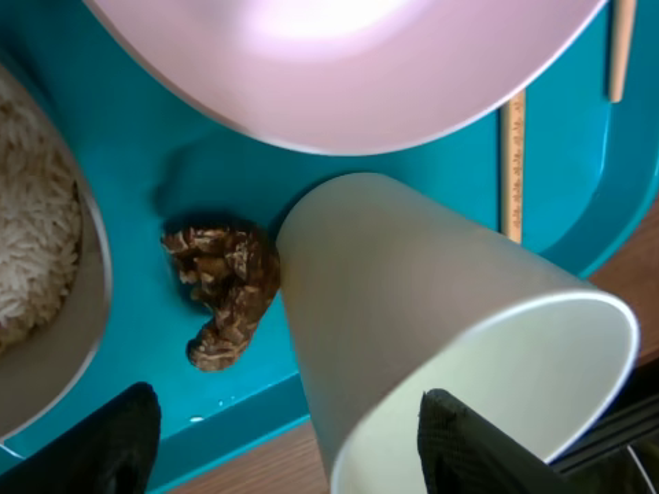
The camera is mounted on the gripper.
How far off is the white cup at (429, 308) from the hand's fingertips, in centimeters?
3.6 centimeters
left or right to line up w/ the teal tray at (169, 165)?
left
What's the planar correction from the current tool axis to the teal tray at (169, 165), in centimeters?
3.6 centimeters left, 3.5 centimeters up
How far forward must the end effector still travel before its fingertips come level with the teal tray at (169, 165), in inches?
2.5 inches
